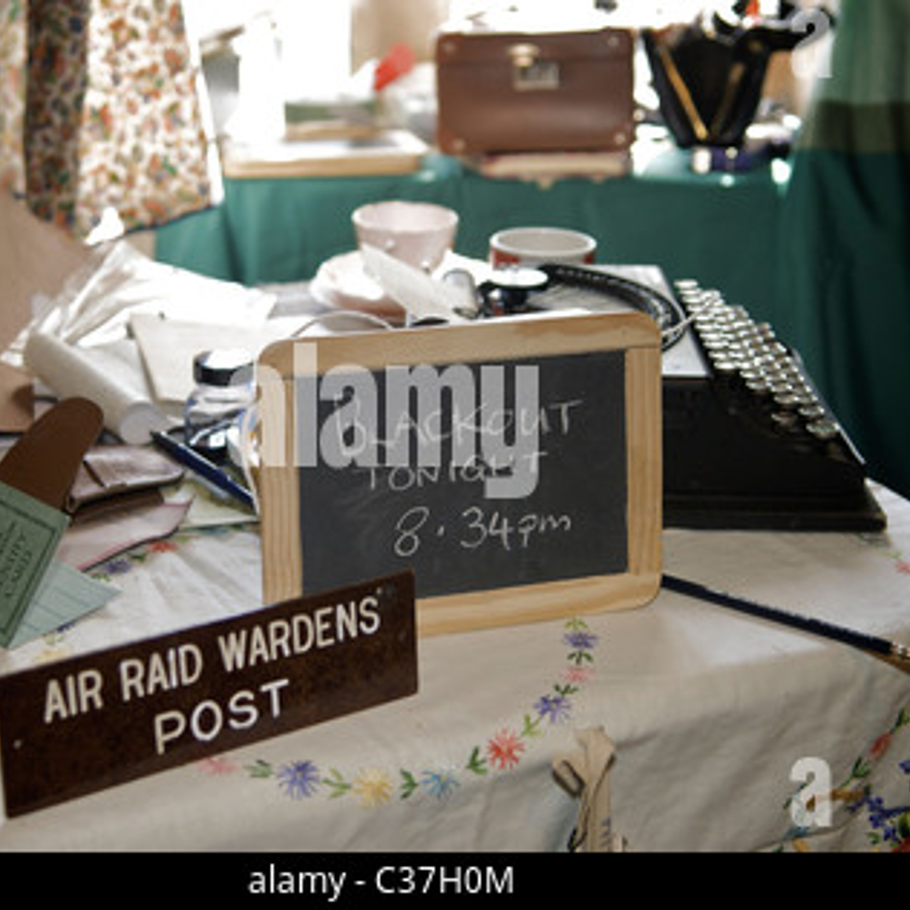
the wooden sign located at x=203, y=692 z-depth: 1.11 meters
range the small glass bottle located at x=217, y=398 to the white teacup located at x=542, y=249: 0.35 meters
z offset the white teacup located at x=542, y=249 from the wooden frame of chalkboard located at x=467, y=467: 0.44 meters
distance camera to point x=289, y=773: 1.11 meters
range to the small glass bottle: 1.46 meters
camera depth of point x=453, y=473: 1.21 meters
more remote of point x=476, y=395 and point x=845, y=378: Point x=845, y=378
